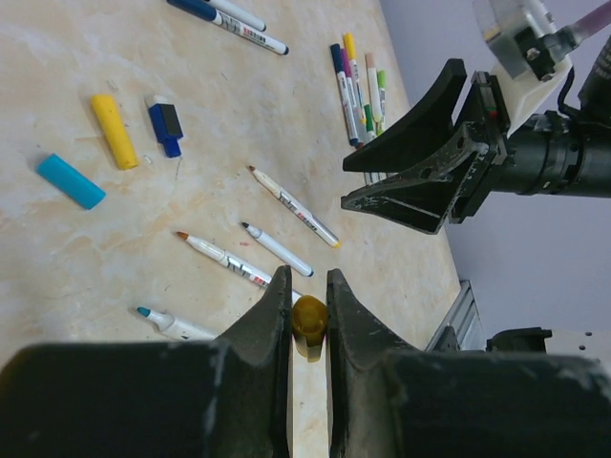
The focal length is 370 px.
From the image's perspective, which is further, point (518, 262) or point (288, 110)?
point (518, 262)

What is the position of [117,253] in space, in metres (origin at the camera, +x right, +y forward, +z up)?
(-0.106, 0.204, -0.013)

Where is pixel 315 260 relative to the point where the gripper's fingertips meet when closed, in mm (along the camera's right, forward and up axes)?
(4, 209, -10)

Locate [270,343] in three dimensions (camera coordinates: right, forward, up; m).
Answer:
(-0.008, 0.077, -0.023)

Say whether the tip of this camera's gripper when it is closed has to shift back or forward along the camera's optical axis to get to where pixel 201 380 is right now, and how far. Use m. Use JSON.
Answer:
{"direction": "back", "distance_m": 0.114}

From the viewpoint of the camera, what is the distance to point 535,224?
71.9 cm

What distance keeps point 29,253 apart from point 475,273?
2.613 ft

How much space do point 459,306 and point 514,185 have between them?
1.630 feet

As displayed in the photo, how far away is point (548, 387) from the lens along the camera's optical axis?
3.2 centimetres

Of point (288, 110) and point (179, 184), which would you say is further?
point (288, 110)

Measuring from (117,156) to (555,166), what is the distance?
11.07 inches

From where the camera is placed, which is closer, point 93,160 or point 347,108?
point 93,160

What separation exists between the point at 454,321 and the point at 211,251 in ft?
1.805

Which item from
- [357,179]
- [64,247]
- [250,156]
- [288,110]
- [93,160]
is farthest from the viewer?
[357,179]

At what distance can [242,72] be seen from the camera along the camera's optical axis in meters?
0.329

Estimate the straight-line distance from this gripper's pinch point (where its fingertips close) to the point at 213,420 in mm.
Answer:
113

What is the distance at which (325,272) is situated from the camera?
1.206 ft

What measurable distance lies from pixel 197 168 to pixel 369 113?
34.0 centimetres

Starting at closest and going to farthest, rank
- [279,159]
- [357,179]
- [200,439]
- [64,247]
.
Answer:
1. [200,439]
2. [64,247]
3. [279,159]
4. [357,179]

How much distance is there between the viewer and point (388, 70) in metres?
0.676

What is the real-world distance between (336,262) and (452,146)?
186 mm

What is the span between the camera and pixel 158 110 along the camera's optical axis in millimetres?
233

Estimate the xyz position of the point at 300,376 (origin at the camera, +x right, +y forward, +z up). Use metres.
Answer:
(-0.008, 0.304, -0.120)

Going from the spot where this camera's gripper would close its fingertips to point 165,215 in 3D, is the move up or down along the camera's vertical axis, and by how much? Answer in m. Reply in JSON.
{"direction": "up", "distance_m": 0.028}

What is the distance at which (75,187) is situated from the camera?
0.186m

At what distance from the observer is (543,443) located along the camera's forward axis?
0.096ft

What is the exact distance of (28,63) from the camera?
0.188 meters
